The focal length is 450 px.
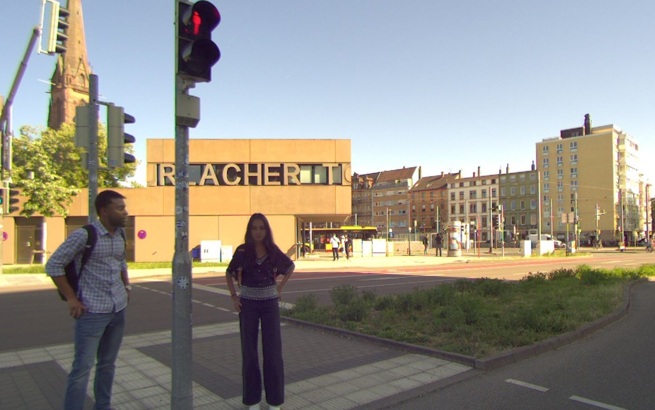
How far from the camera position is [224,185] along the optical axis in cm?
2906

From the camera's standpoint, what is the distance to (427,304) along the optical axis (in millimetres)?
8773

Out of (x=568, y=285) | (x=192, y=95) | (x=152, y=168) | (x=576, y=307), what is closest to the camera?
(x=192, y=95)

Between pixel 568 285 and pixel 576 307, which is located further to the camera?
pixel 568 285

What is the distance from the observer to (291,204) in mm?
29004

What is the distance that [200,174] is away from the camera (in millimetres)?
29085

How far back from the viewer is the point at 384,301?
888cm

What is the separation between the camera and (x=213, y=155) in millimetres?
29171

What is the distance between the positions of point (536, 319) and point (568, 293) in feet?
11.2

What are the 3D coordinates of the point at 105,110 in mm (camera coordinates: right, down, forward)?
(-2966, -1198, 6291)

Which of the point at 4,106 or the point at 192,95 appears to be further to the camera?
the point at 4,106

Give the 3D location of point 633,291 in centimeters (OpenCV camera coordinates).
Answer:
(796, 215, 1124)

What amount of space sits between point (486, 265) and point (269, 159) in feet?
48.6

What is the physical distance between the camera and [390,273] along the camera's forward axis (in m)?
17.1

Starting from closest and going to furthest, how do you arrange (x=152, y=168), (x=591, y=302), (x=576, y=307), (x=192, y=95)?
1. (x=192, y=95)
2. (x=576, y=307)
3. (x=591, y=302)
4. (x=152, y=168)

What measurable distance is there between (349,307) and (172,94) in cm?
501

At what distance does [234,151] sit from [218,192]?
270cm

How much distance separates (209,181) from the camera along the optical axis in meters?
29.2

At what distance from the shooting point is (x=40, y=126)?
7597 centimetres

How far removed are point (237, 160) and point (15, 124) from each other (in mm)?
63931

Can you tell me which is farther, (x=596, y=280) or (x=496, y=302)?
(x=596, y=280)

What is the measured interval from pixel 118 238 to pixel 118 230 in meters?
0.10

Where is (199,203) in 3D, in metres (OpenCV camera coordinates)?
(-8.03, -0.06, 28.94)
